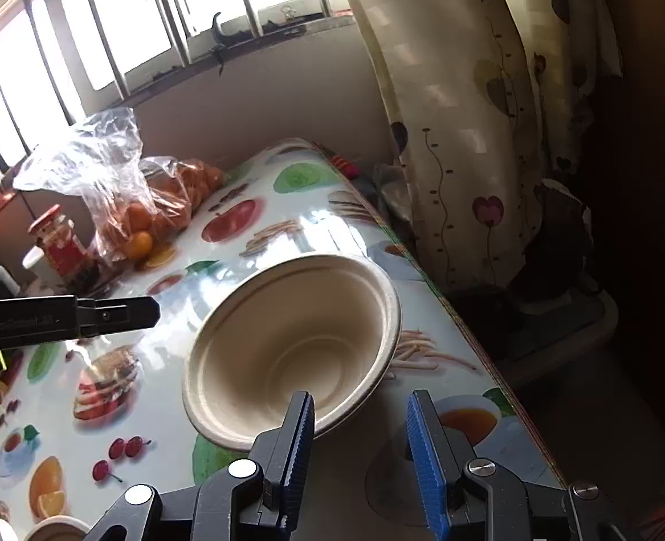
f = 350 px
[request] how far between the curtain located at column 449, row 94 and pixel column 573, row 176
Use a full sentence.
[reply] Taking depth into account, the curtain located at column 449, row 94 and pixel column 573, row 176 are 50.9 centimeters apart.
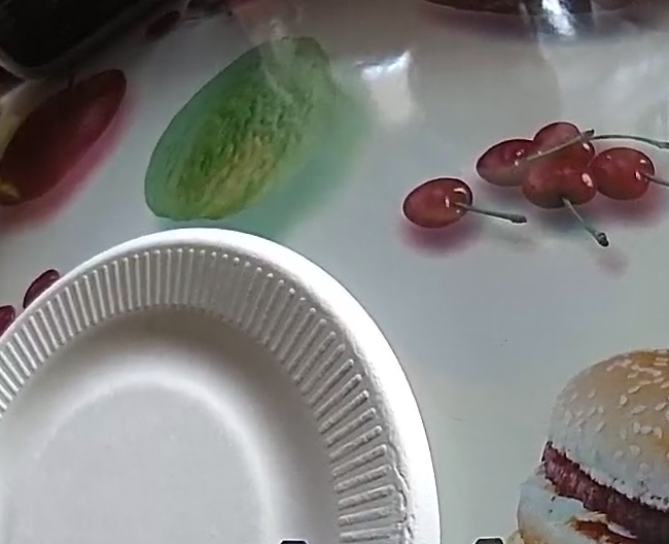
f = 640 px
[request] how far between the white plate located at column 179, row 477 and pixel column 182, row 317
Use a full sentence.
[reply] Taking depth into account, the white plate located at column 179, row 477 and pixel column 182, row 317 are 4.4 centimeters apart.
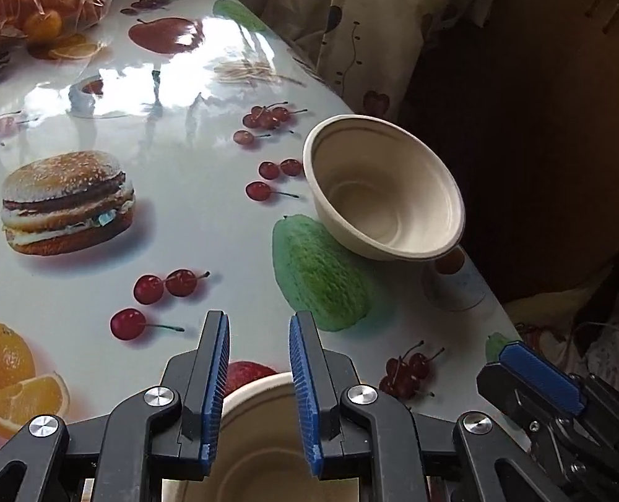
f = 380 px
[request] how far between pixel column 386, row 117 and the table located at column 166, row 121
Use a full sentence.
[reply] Taking depth into account, pixel column 386, row 117 and the table located at column 166, row 121 are 38.7 centimeters apart.
